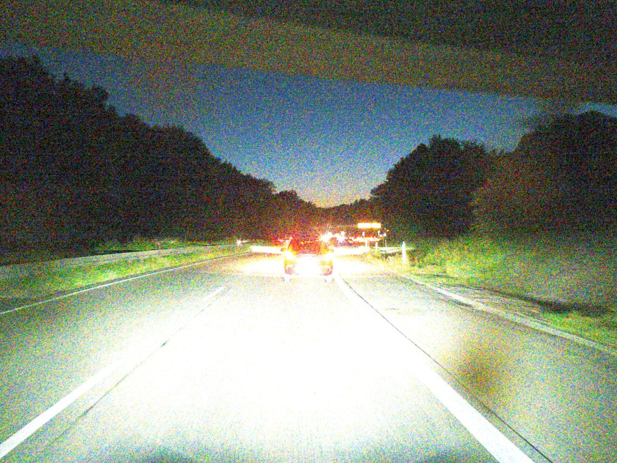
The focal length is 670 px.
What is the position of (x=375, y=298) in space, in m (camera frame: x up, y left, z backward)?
(-1.66, -1.74, -17.50)

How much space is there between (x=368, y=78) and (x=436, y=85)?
241 centimetres

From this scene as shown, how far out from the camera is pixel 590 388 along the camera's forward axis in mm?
7202

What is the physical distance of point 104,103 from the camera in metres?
77.7

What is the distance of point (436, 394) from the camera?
672 cm

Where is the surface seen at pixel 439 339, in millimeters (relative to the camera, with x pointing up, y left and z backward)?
(-1600, -2040, -10469)

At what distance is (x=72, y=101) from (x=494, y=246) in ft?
191

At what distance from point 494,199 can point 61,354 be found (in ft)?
78.6

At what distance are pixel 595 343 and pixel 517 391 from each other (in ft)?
13.2

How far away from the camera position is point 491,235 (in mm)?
29694

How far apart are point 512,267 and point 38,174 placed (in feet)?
172

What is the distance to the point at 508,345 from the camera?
10.0m

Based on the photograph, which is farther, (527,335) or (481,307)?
(481,307)

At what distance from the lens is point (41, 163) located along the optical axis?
65.0 m

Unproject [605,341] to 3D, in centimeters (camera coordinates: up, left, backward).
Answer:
(-158, -450, -1022)

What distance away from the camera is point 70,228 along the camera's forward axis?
7723 cm

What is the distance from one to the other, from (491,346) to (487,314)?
15.8 ft

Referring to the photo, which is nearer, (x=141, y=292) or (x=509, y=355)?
(x=509, y=355)

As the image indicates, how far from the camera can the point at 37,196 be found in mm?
61829

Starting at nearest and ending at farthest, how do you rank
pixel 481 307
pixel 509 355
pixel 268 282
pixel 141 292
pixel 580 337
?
pixel 509 355, pixel 580 337, pixel 481 307, pixel 141 292, pixel 268 282

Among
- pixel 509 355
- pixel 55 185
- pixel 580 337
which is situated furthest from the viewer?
pixel 55 185

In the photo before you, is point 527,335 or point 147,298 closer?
point 527,335

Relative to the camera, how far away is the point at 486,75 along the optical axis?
18318 mm
